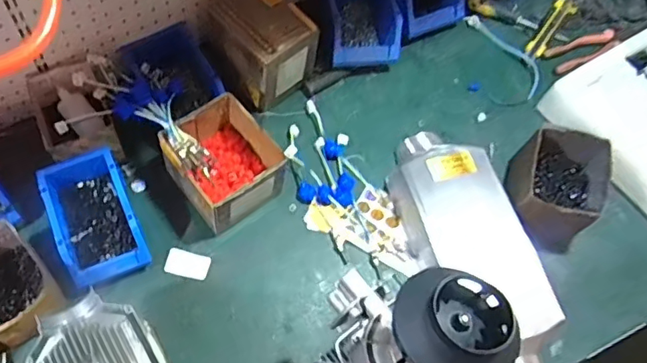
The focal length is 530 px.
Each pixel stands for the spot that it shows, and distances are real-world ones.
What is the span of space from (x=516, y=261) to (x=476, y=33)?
1.514 ft

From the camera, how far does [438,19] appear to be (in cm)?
102.8

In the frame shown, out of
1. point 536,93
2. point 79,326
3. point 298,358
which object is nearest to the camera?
point 79,326

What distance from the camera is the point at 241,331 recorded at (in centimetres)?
74.5

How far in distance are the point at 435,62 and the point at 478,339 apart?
0.655 metres

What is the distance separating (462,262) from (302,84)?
0.401 meters

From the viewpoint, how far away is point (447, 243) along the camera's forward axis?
783 millimetres

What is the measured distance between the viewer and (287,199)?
0.851 m

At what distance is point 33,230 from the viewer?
2.480ft

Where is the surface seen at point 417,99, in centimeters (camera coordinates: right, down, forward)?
(15.1, -13.4, 98.3)

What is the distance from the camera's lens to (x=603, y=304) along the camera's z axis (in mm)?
848

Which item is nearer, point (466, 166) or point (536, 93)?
point (466, 166)

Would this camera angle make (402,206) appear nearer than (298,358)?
No

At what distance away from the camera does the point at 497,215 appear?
81.8 centimetres

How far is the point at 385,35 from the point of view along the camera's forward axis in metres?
0.970

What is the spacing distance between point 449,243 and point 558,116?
0.356 metres

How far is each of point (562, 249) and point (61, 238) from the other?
2.442 feet

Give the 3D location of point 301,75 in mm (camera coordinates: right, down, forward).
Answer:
(-44, -168, 905)

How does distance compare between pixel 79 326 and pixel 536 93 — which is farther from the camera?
pixel 536 93

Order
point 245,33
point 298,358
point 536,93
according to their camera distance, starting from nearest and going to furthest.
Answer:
point 298,358
point 245,33
point 536,93

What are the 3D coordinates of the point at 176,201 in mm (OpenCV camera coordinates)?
(-240, 33, 835)

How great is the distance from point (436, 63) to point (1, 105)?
743 millimetres

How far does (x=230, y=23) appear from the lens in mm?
844
